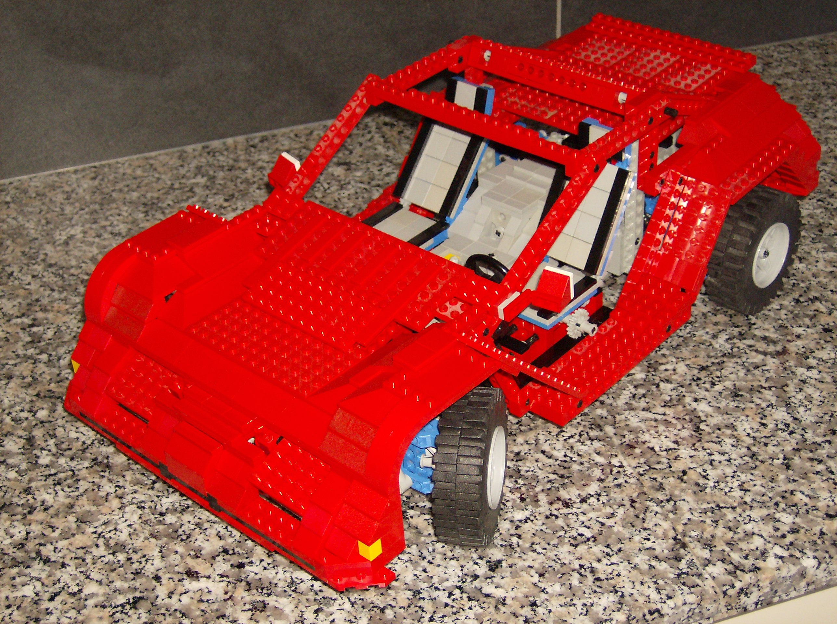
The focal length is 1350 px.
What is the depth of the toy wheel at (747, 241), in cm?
88.7
